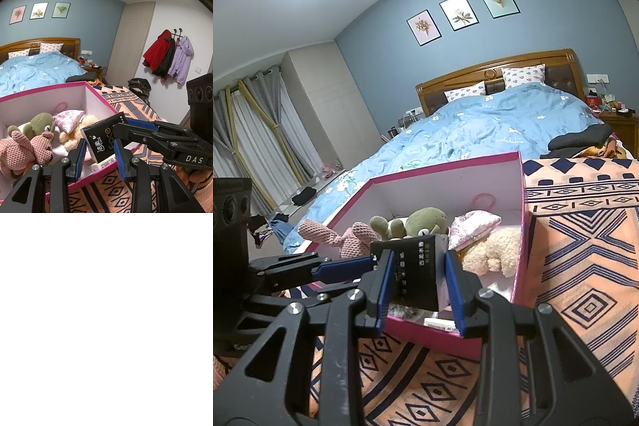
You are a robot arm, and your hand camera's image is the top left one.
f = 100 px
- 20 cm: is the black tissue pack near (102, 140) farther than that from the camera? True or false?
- false
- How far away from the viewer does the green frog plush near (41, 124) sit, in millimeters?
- Roughly 188 mm from the viewpoint.
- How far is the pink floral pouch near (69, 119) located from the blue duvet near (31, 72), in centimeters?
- 90.8 cm or so.
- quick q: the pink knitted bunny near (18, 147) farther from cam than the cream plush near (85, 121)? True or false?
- false
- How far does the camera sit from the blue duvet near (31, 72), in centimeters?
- Roughly 75.1 cm.
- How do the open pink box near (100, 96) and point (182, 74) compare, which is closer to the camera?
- The open pink box near (100, 96) sits closer.
